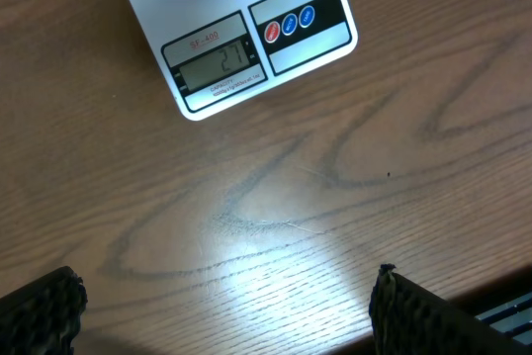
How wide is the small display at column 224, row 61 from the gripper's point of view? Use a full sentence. The small display at column 224, row 61 is approximately 19 millimetres in width.
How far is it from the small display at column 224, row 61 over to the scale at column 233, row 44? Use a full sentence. The small display at column 224, row 61 and the scale at column 233, row 44 are 14 millimetres apart.
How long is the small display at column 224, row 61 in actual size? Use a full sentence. Along its longest axis, the small display at column 224, row 61 measures 50 millimetres.
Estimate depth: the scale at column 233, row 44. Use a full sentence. The depth of the scale at column 233, row 44 is 245 millimetres.
